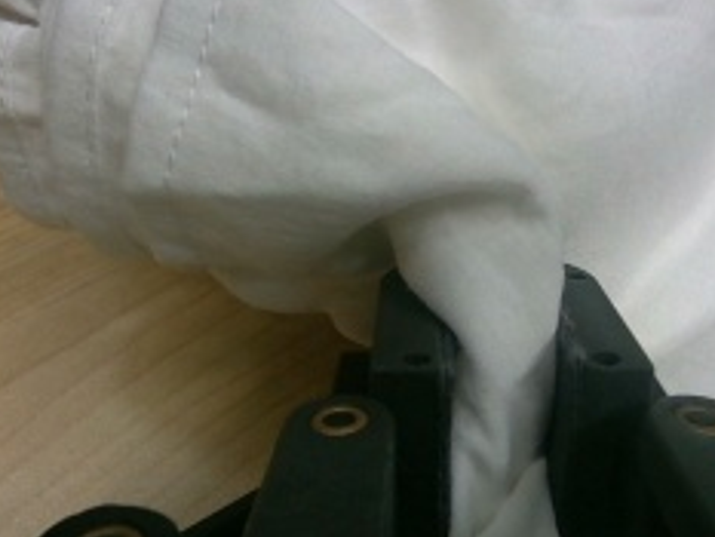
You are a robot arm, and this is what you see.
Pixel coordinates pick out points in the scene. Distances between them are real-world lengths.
**Question:** Let me check the distance from point (x=501, y=56) to point (x=688, y=102).
**Answer:** approx. 5.0 centimeters

**Question:** Let me check the distance from point (x=428, y=443) to point (x=84, y=148).
**Answer:** approx. 6.1 centimeters

**Question:** Let me check the distance from point (x=115, y=415) to point (x=636, y=130).
**Answer:** approx. 11.6 centimeters

**Question:** Pick the nearer of point (x=115, y=415) and point (x=501, y=56).
**Answer:** point (x=501, y=56)

**Question:** Determine whether point (x=428, y=443) is positioned farther from the camera than point (x=636, y=130).
**Answer:** no

**Question:** Please determine whether point (x=84, y=148) is closer to the camera than point (x=688, y=102).
**Answer:** yes

